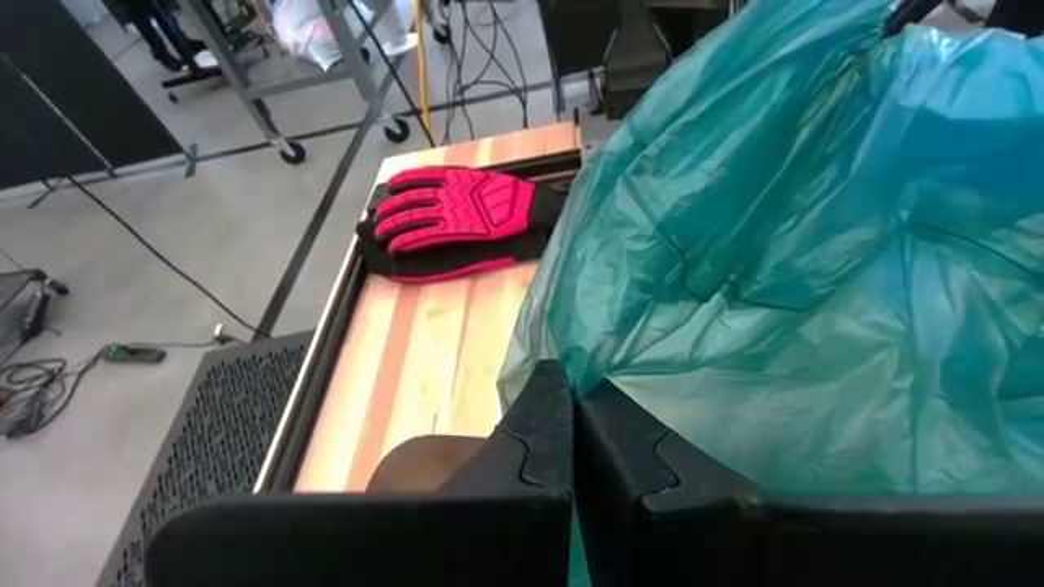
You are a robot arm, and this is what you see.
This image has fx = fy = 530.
(1) So how long's the red glove located at <451, 204>? No need to be exact.
Solution: approx. 222 mm
